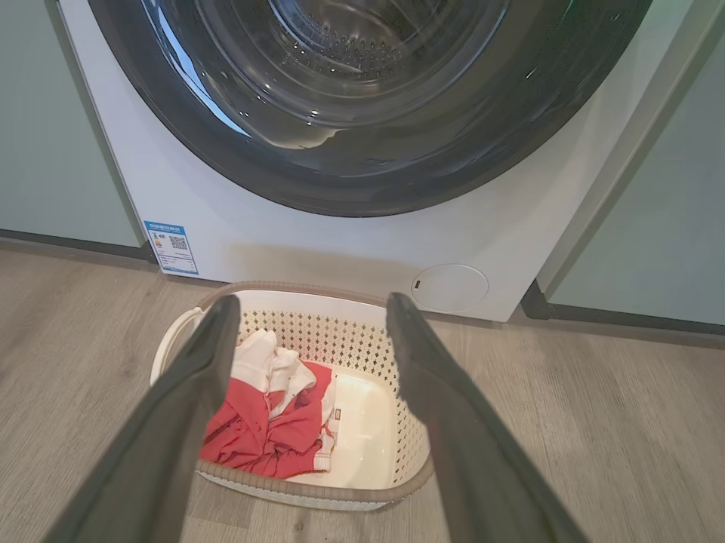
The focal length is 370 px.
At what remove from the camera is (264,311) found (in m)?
0.503

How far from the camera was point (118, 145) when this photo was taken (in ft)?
1.489

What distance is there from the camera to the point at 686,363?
2.155 feet

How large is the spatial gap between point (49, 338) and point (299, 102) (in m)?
0.567

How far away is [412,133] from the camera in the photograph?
15.44 inches

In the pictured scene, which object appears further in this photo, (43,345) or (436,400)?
(43,345)

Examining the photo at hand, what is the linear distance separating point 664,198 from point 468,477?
1.712 ft

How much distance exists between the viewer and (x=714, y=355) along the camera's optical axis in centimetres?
67.7

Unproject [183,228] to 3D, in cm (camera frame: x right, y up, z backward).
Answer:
(-27.6, 6.7, -55.1)

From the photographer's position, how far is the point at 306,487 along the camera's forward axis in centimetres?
32.1

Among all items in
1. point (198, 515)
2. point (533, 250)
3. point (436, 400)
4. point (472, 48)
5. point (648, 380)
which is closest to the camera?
point (436, 400)

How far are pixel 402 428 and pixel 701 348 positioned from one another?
0.580 m

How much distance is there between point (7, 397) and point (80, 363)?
0.345 ft

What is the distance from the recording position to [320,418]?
0.455 m

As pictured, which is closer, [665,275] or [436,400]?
[436,400]

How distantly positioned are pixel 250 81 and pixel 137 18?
120 mm

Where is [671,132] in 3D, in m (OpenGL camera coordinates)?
(0.314, 0.142, -0.394)

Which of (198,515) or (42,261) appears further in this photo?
(42,261)

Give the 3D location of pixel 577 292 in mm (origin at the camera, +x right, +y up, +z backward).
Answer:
(314, -31, -577)

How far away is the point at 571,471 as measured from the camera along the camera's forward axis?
508 mm

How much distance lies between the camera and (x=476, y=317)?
63.7 centimetres

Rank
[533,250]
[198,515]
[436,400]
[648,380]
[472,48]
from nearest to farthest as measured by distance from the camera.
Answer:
[436,400] < [472,48] < [198,515] < [533,250] < [648,380]

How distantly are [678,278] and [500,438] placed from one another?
629 mm
